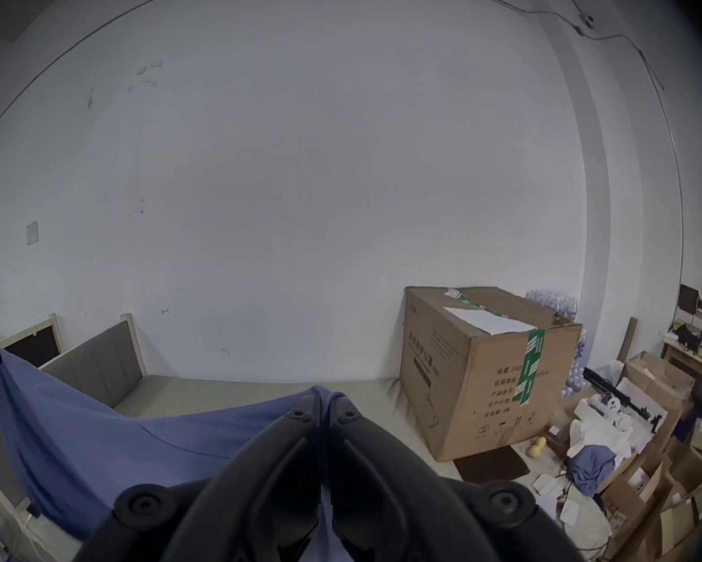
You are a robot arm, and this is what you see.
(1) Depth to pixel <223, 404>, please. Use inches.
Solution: I'd say 39.2 in.
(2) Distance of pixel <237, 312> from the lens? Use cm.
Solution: 116.2 cm.
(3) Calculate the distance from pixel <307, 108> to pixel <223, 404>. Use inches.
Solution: 57.2 in or so.
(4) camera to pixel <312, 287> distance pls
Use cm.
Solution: That's 118.6 cm.
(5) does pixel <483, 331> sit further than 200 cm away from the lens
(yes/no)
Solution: No.
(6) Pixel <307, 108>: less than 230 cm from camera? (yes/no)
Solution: Yes.
